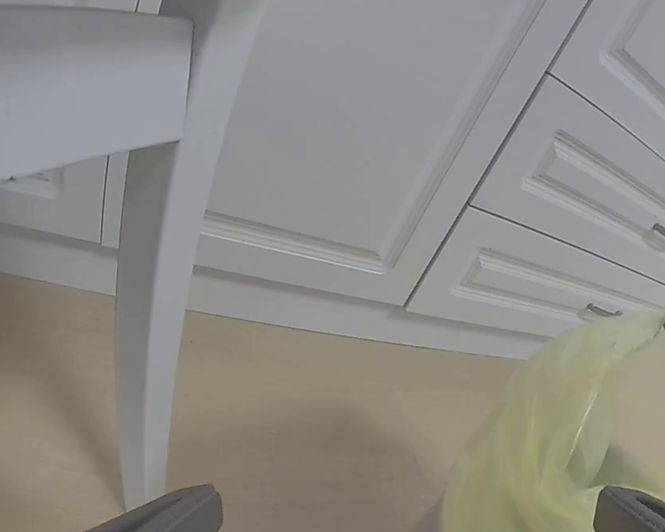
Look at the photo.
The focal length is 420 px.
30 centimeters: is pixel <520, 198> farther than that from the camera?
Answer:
Yes.
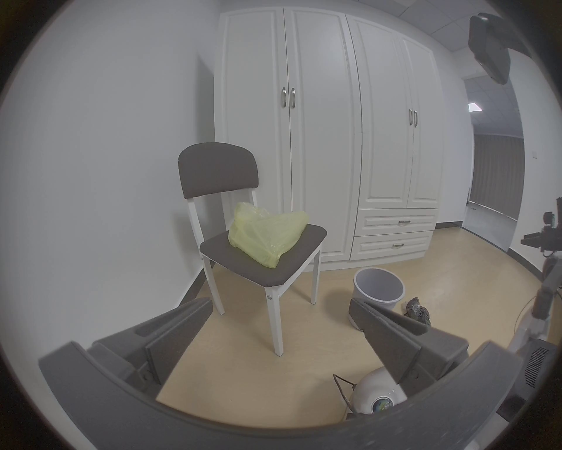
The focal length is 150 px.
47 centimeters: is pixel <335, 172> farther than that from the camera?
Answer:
Yes.
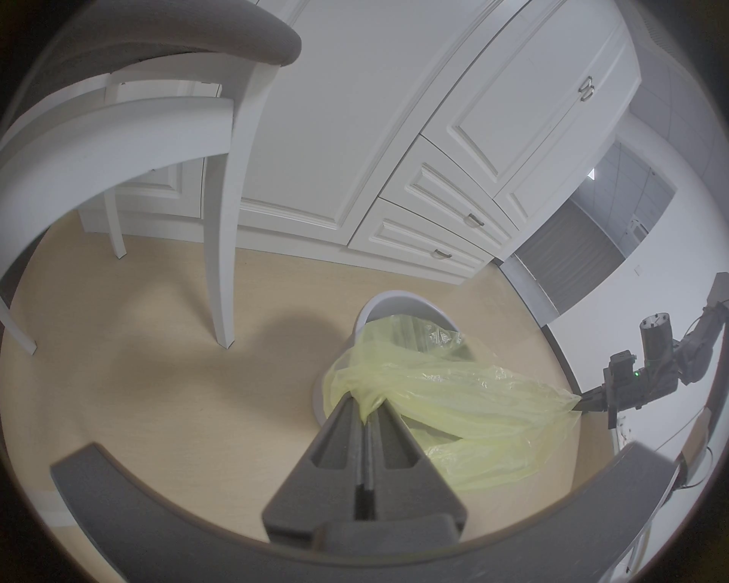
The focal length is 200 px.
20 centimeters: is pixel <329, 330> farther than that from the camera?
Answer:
Yes.
